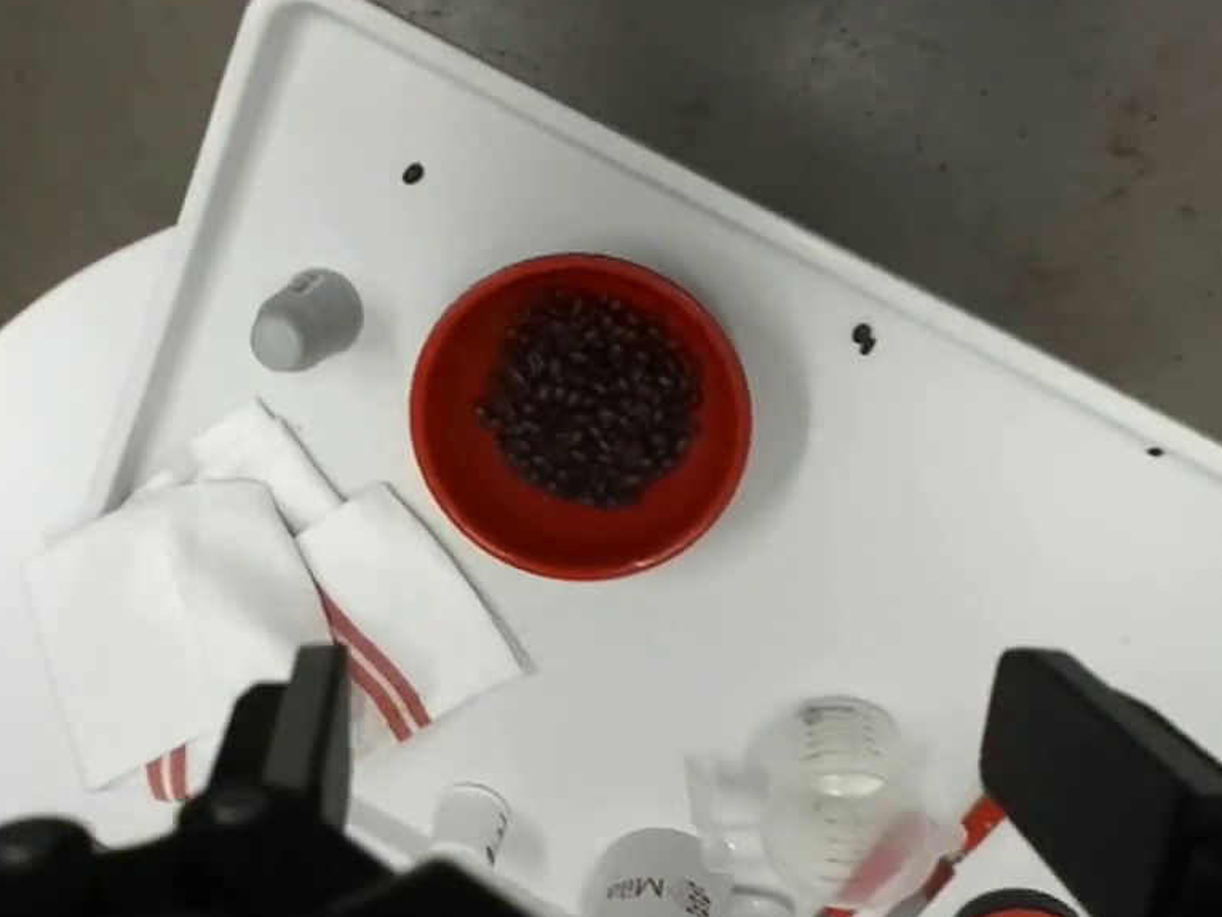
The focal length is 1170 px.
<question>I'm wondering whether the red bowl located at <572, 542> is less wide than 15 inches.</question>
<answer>yes</answer>
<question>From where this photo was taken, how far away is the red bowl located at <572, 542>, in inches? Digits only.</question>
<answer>23.8</answer>
